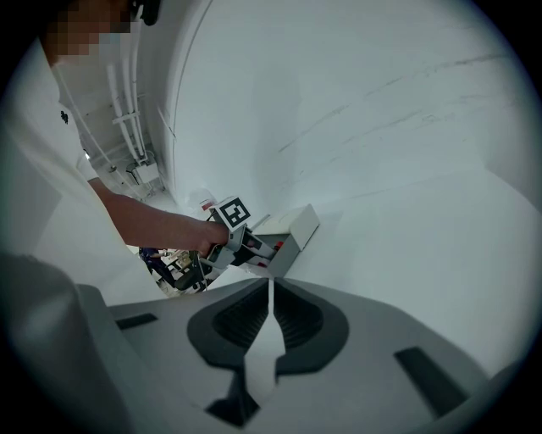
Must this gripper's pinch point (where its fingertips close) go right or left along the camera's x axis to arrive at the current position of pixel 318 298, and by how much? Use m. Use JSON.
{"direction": "right", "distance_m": 0.036}

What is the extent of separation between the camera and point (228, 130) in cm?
62.2

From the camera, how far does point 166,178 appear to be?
8.370ft

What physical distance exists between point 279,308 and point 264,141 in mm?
602

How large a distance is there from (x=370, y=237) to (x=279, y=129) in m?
0.488

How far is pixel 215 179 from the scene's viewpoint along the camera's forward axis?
1001 millimetres

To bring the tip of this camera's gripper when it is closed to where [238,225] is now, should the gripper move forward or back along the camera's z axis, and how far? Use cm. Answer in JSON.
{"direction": "forward", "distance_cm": 15.3}

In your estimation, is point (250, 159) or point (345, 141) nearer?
point (345, 141)

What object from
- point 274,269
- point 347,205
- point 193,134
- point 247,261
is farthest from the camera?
point 193,134

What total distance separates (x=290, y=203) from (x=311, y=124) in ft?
1.224

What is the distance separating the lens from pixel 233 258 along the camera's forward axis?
0.269 m

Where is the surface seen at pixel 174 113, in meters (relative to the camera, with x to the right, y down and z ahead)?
(-0.976, -1.014, 0.891)

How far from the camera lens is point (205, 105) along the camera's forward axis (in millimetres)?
615

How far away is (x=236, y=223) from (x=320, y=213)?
0.316 metres

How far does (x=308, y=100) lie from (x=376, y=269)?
498 millimetres

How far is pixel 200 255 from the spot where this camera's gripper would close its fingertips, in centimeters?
20.2

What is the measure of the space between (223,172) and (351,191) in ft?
2.656

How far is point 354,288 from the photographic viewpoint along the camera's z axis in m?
0.164

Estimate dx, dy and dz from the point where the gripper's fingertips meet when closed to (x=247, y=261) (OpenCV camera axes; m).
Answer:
(-0.056, 0.070, 0.215)

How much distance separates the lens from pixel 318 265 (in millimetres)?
249

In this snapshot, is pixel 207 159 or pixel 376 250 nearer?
pixel 376 250

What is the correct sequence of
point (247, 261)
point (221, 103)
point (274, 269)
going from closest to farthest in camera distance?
point (274, 269) → point (247, 261) → point (221, 103)

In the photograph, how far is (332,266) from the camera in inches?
8.96

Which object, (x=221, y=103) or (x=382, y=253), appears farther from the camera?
(x=221, y=103)

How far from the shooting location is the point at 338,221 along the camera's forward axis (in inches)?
13.55

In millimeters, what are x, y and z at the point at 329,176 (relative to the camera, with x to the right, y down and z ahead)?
(215, -142, 448)

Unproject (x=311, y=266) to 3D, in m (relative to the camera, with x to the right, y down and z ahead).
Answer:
(0.085, 0.112, 0.258)
